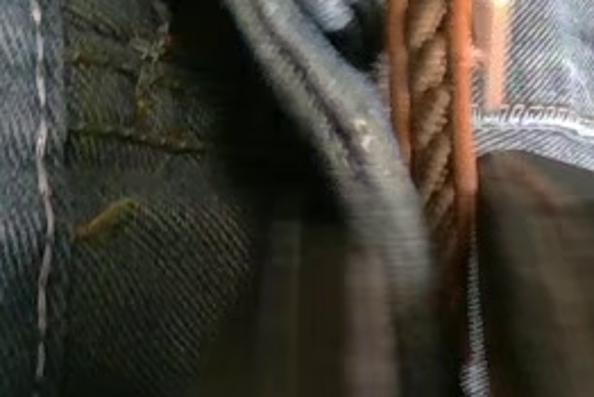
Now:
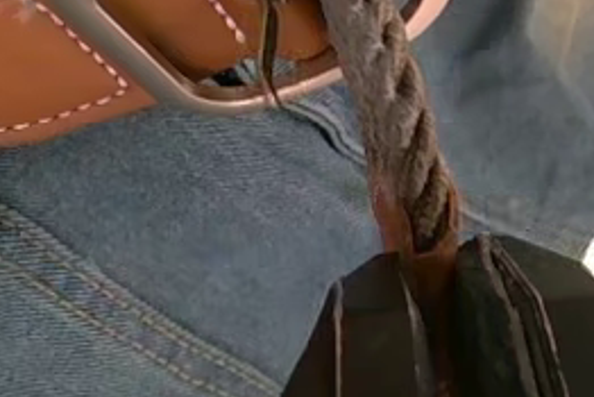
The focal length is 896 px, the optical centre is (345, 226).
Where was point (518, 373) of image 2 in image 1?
on the gripper
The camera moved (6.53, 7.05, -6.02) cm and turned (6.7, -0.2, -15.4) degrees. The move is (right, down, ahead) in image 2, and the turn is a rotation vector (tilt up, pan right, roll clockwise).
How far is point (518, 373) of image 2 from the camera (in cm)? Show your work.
Match in image 1: it moves with the camera, so can't triangulate
Estimated depth ≈ 6.8 cm
